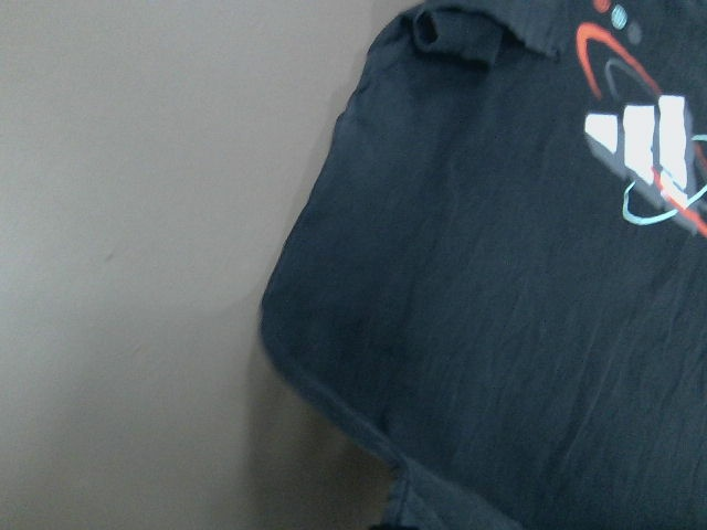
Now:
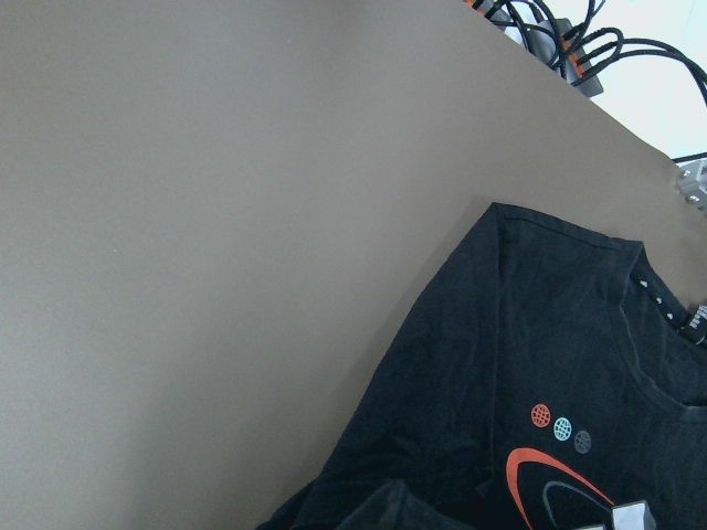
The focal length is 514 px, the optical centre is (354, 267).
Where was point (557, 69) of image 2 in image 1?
out of view
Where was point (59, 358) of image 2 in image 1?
out of view
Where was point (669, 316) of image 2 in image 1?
out of view
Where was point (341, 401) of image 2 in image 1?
out of view
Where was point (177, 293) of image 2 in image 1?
out of view
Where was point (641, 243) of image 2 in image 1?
out of view
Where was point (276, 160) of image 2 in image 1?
out of view
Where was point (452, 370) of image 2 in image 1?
out of view
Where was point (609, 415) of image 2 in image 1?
[653, 17]
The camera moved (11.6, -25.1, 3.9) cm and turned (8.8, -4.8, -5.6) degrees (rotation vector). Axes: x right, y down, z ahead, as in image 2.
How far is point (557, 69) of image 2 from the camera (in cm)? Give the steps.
In image 1: out of view, so can't triangulate
Depth ≈ 49.6 cm
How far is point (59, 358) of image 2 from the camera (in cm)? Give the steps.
In image 1: out of view, so can't triangulate
Depth ≈ 29.6 cm
